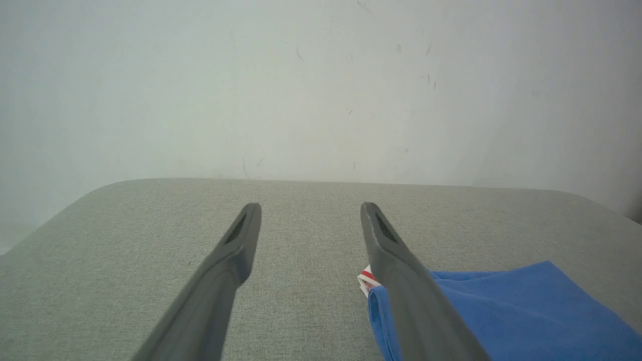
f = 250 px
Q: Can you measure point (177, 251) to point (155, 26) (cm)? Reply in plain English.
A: The distance is about 43.1 centimeters.
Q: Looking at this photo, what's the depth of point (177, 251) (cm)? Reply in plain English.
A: 27.8 centimeters or so.
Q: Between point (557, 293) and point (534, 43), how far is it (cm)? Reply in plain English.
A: I'd say 53.9 centimeters.
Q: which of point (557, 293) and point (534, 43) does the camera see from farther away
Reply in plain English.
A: Point (534, 43) lies farther out.
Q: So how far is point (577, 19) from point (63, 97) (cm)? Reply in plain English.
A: About 109.4 centimeters.
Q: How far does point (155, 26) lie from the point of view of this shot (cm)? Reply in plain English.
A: Its depth is about 43.7 centimeters.
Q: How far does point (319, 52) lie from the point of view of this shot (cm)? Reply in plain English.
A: Point (319, 52) sits about 48.1 centimeters away.
